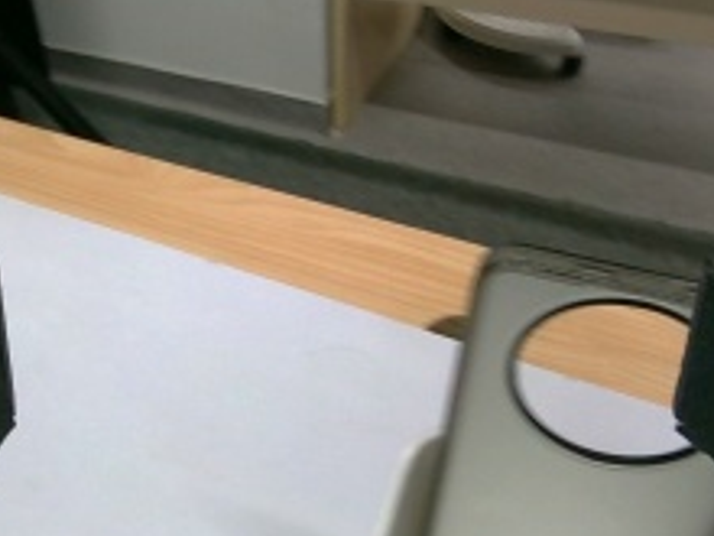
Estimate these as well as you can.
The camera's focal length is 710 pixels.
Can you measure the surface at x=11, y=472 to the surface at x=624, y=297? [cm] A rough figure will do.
Around 27cm, point to point.
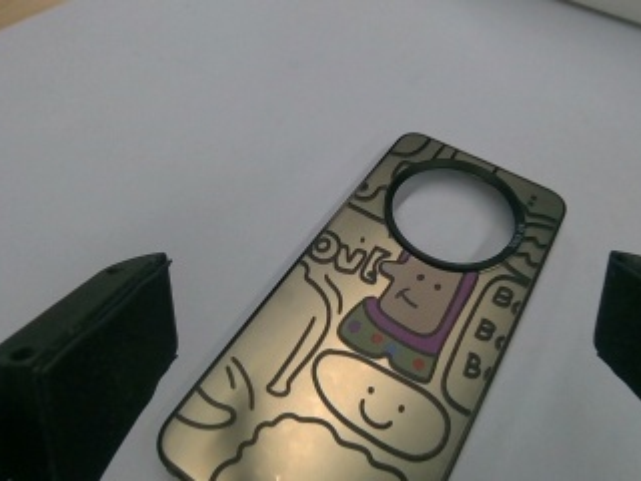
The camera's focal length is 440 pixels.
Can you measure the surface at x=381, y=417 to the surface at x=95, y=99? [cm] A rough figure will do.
Around 22cm, point to point.
